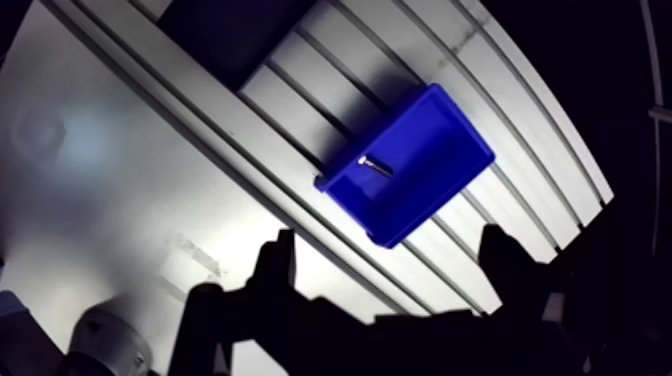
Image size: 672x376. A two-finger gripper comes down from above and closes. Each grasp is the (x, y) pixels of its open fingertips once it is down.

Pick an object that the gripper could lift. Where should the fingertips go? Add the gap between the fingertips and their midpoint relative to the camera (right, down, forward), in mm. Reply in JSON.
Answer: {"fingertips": [[366, 110], [395, 142]], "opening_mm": 46, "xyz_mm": [61, -67, 386]}

